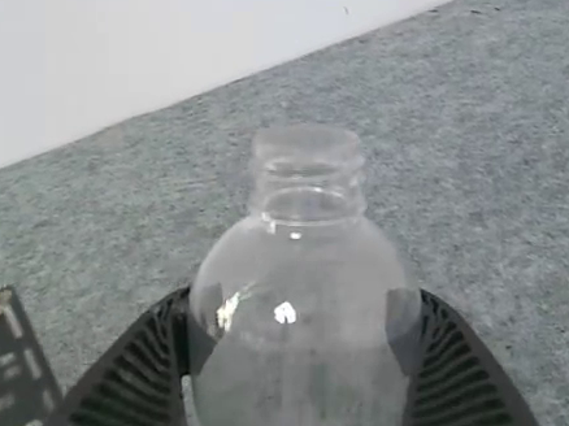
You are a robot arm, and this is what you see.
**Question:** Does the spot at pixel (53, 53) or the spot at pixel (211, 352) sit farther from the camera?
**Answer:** the spot at pixel (53, 53)

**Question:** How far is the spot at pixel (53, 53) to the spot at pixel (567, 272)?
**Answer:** 363 mm

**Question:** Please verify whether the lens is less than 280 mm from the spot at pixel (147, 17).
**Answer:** no

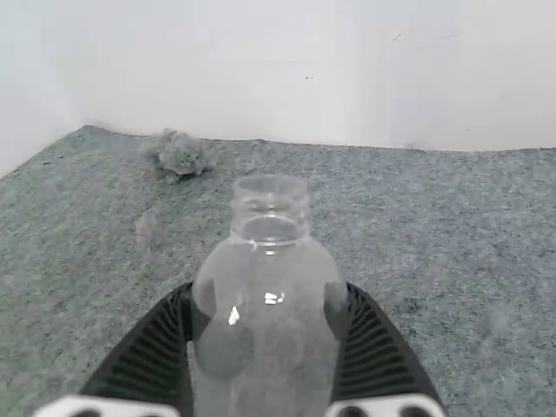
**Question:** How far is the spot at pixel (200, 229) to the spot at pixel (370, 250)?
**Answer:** 137 mm

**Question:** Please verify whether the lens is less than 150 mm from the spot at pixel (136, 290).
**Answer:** no

